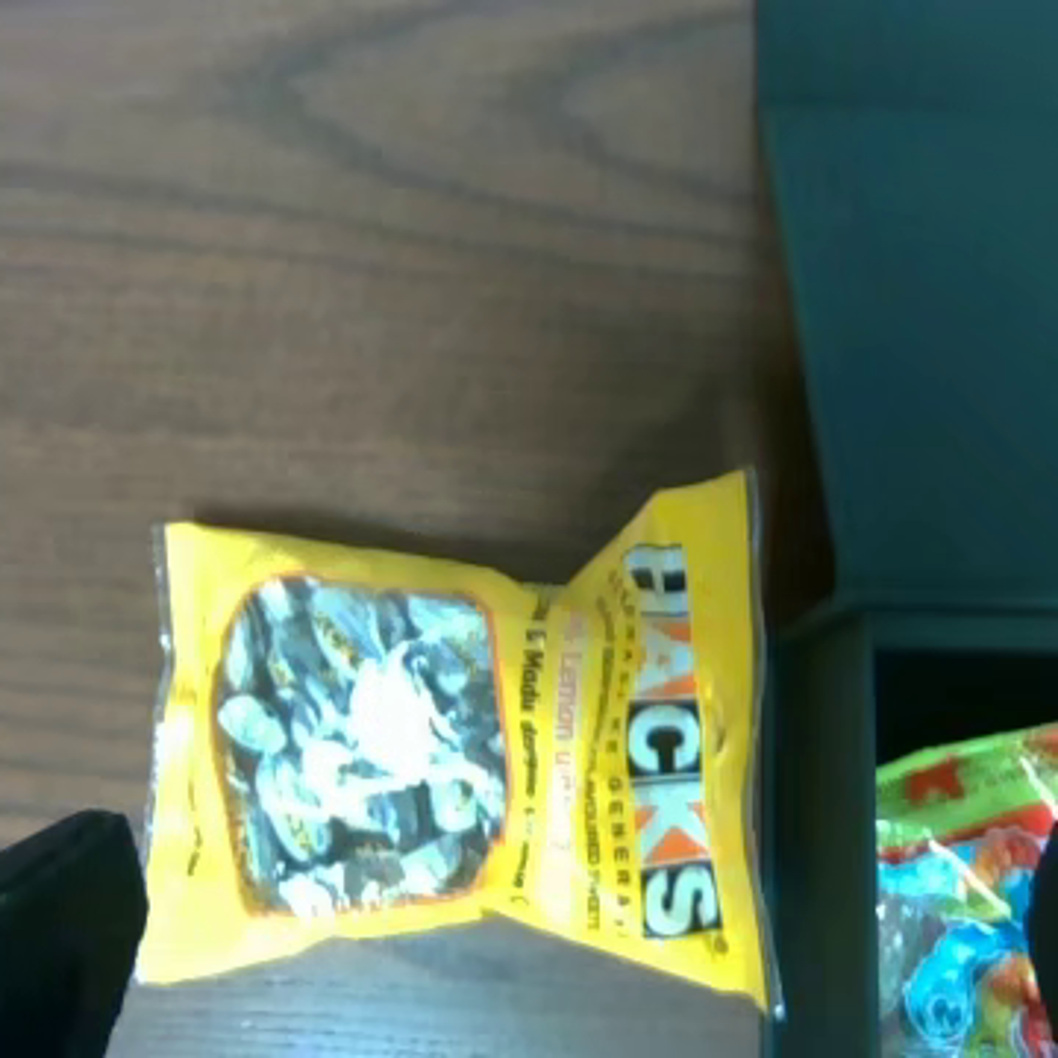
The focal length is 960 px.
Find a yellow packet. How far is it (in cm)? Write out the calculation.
Pixel: (456, 739)
Opposite edges: (163, 714), (753, 742)
Apparent size = sqrt((753 - 163)**2 + (742 - 714)**2) = 591 px
Real size ~ 14.6 cm
Distance from the camera = focal length * real size / apparent size = 960 * 14.6 / 591 = 23.7 cm
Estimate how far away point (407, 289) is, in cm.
28.1
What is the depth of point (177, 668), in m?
0.245
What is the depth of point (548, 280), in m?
0.281
